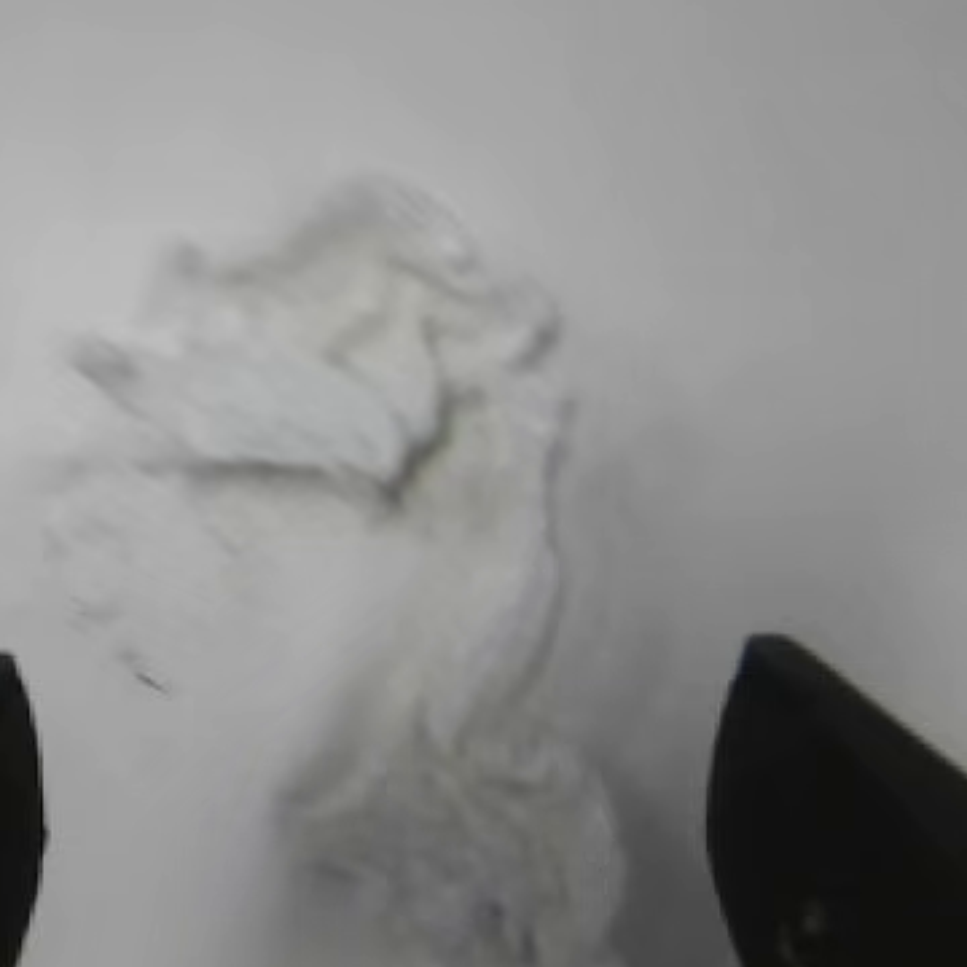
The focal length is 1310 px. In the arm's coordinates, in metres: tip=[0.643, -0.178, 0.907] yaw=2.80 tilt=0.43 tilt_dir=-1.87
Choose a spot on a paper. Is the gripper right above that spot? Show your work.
Paper: pixel (398, 581)
Spot straight below the gripper: (380, 621)
Error right in the image: about 0.003 m
Error up in the image: about 0.006 m
Image right, in the arm's axes = (cos(yaw), sin(yaw)) = (cos(2.80), sin(2.80)) = (-0.942, 0.335)
Image up, in the arm's axes = (-sin(yaw), cos(yaw)) = (-0.335, -0.942)
Move = error right * image right + error up * image up = 0.003 * (-0.942, 0.335) + 0.006 * (-0.335, -0.942) = (-0.005, -0.005) m
Goal = tip + move = (0.643, -0.178) + (-0.005, -0.005) = (0.638, -0.183) m
Length of the move = sqrt((-0.005)^2 + (-0.005)^2) = 0.007 m
Lined up (within 0.02 m)? 0.007 < 0.02, so yes
